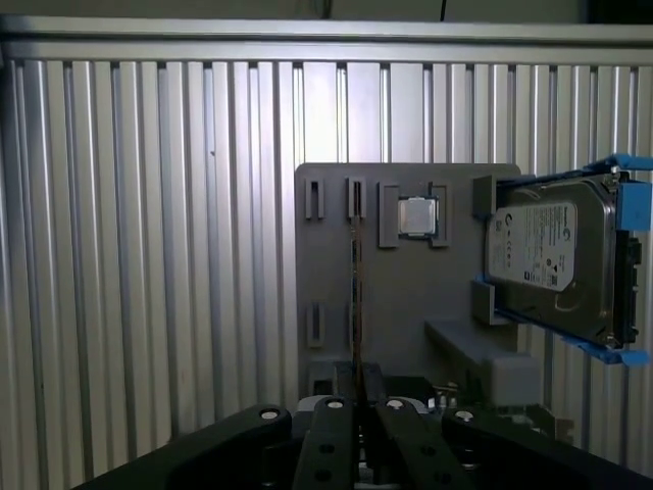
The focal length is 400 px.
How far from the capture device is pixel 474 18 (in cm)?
36.5

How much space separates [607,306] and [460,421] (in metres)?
0.173

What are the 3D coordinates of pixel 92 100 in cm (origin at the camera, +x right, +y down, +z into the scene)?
(-20.5, -13.0, 34.8)

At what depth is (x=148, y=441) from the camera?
36.7 centimetres

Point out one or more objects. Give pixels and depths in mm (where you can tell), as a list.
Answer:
- ram [355, 306]
- small square chip [416, 215]: 354 mm
- grey parts holder [408, 296]: 366 mm

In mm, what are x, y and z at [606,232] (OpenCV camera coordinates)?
(158, -10, 226)

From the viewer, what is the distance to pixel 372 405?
0.396 feet

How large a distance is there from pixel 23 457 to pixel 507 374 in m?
0.417

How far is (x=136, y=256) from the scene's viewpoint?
0.358m

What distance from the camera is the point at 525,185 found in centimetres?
30.3

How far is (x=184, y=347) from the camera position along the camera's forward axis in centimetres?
36.5

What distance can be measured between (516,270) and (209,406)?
292 mm

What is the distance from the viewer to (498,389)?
0.235 m

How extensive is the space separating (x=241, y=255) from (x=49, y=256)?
0.555ft

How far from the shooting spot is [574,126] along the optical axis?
0.376 metres

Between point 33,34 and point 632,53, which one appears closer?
point 33,34
